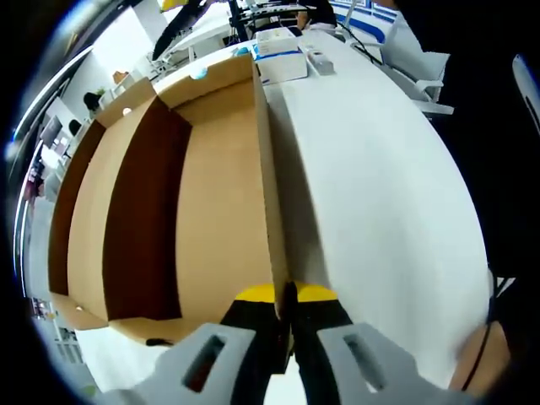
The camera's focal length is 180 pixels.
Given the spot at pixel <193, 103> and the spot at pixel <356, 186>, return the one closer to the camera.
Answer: the spot at pixel <356, 186>
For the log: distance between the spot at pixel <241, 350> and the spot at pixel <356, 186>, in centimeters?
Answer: 17.3 cm
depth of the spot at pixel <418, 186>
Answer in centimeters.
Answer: 16.1 cm
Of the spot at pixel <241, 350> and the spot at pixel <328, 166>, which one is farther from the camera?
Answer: the spot at pixel <328, 166>
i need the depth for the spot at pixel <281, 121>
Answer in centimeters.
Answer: 22.5 cm
